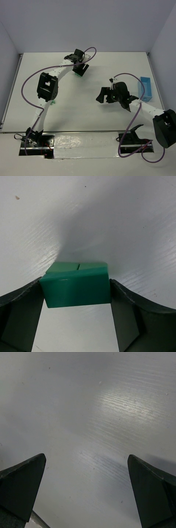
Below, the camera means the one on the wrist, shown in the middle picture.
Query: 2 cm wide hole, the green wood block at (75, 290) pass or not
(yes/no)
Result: No
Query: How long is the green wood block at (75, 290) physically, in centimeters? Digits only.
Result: 6
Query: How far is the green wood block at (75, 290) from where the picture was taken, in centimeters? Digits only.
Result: 12
